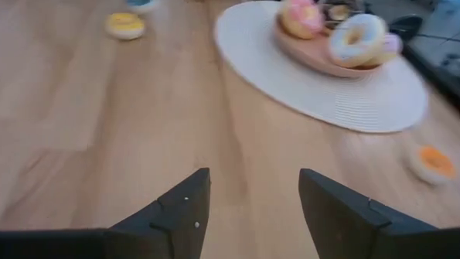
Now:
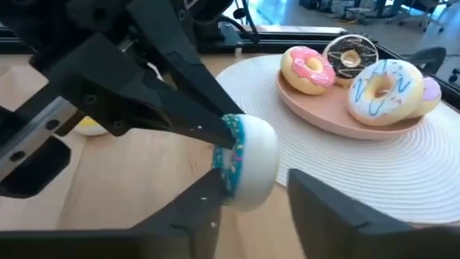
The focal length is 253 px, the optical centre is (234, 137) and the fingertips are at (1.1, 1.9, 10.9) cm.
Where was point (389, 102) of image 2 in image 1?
[357, 48]
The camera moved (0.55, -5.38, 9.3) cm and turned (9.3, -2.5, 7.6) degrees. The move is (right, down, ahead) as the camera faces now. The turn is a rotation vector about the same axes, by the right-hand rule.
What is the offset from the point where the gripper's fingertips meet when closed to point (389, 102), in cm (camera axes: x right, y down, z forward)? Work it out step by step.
Match in image 1: (357, 48)
Lens distortion: small
With the camera's turn undone = (357, 48) rotated by (-9.3, 2.5, -7.6) degrees = (355, 75)
Parallax in x = 355 - 389 = -34 px
Pixels from centre = 355 - 234 = 121 px
Depth = (focal length × move right - pixels from centre × move ahead) / parallax = (253 × 0.55 - 121 × 9.3) / (-34) = (139.15 - 1125.3) / (-34) = -986.15 / (-34) = 29.0 cm
Right of the camera = (x - centre x) × depth / focal length = (389 - 234) × 29.0 / 253 = 17.8 cm
Down from the camera = (y - centre y) × depth / focal length = (102 - 137) × 29.0 / 253 = -4.0 cm
Offset = (right, down, depth) - fingertips = (17.8, -4.0, 29.0) - (1.1, 1.9, 10.9) = (16.7, -5.9, 18.1) cm
Between the fingers? no
